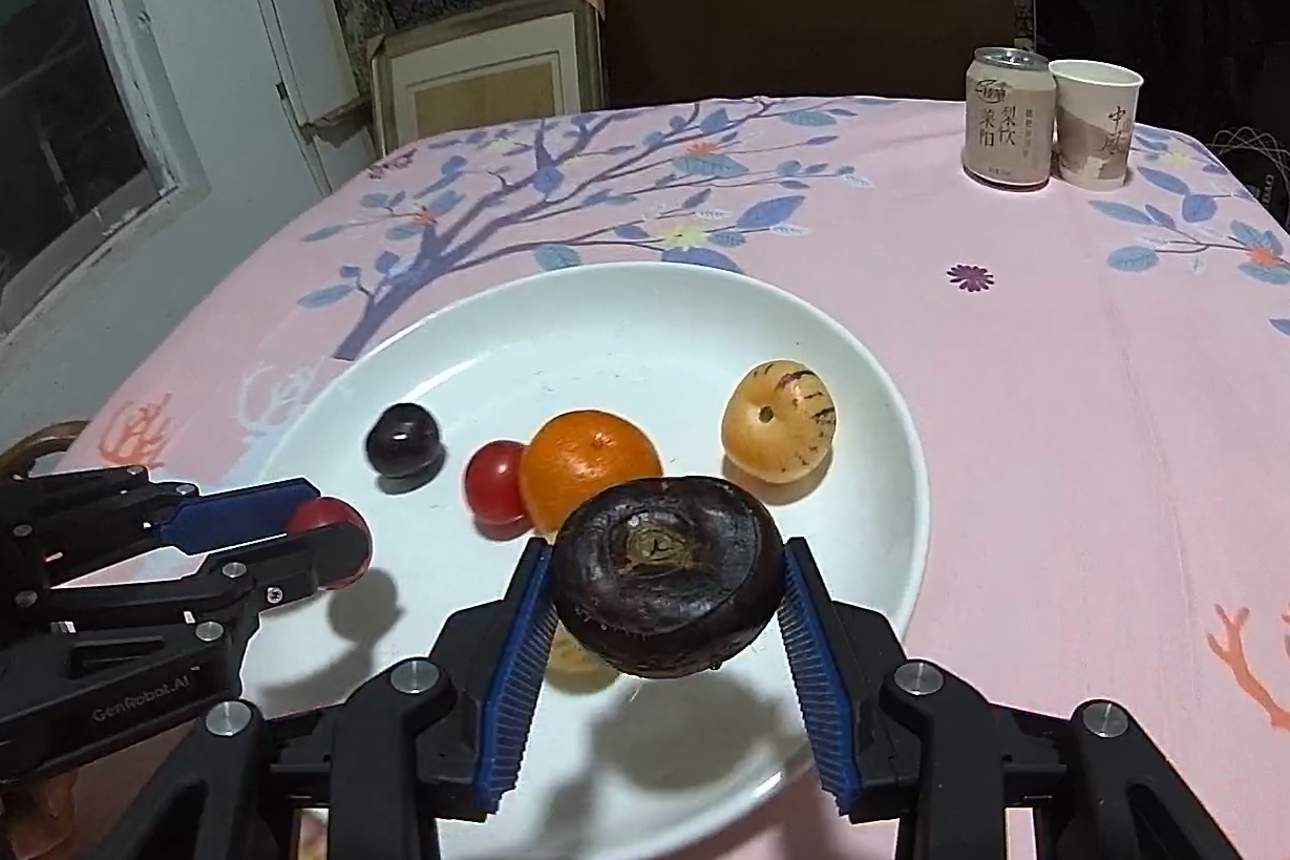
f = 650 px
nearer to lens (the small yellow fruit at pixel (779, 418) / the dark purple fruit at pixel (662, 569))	the dark purple fruit
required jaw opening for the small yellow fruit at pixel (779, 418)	1.5in
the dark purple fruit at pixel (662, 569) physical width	1.6in
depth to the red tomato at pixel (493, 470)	8.7in
